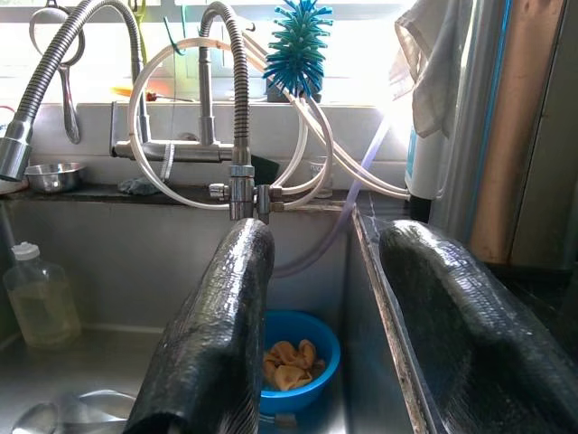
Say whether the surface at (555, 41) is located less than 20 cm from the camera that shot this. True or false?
false
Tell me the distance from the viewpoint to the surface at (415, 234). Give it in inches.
about 3.3 in
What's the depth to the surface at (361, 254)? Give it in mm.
about 364 mm
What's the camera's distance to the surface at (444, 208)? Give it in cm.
about 31.4 cm
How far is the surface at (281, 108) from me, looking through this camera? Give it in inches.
about 20.1 in
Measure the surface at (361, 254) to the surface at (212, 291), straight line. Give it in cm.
about 31.4 cm
